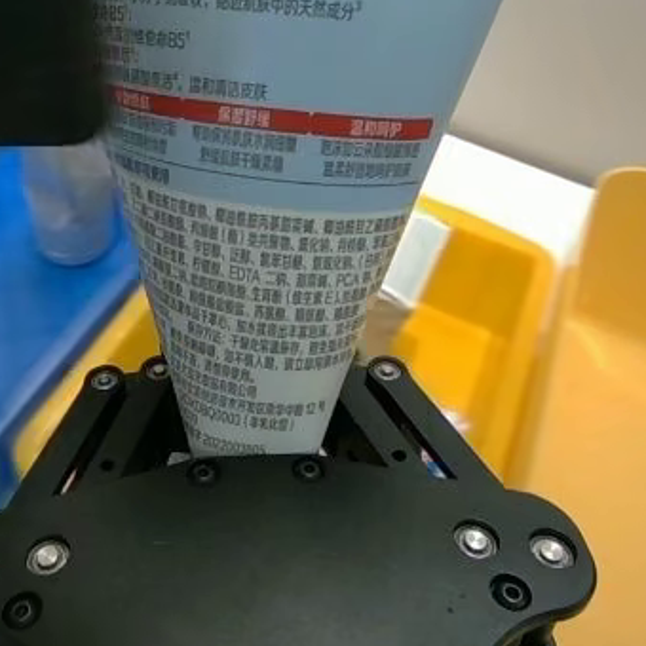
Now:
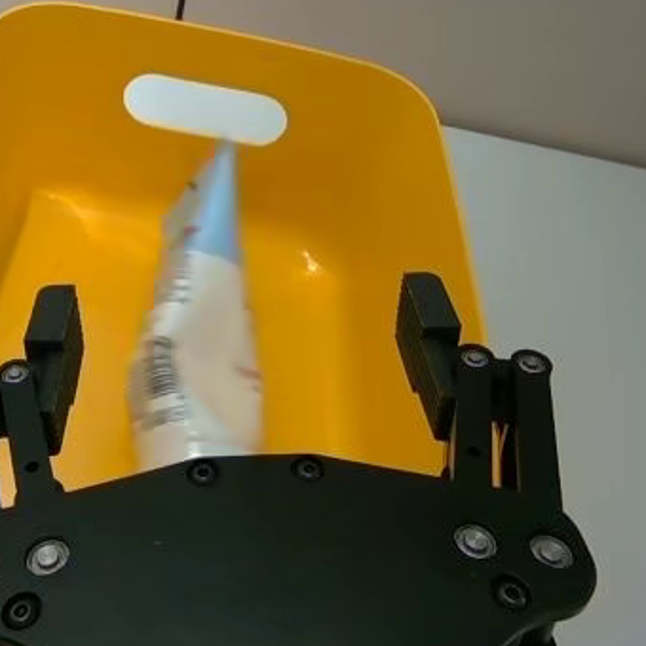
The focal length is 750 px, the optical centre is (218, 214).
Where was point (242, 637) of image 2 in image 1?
on the gripper
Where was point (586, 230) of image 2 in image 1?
out of view
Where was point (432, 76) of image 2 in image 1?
out of view
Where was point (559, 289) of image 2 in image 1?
out of view
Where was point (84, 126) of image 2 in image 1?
[625, 270]
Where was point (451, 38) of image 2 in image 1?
out of view
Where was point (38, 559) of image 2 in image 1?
on the gripper
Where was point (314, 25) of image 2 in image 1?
out of view
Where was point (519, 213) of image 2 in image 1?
out of view
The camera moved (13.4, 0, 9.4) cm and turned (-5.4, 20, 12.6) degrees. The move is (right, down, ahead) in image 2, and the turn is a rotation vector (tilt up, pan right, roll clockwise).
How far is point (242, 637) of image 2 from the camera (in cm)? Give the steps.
In image 1: it moves with the camera, so can't triangulate
Depth by eye: about 9.4 cm
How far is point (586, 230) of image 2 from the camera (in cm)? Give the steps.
In image 1: out of view, so can't triangulate
Depth by eye: about 43.4 cm
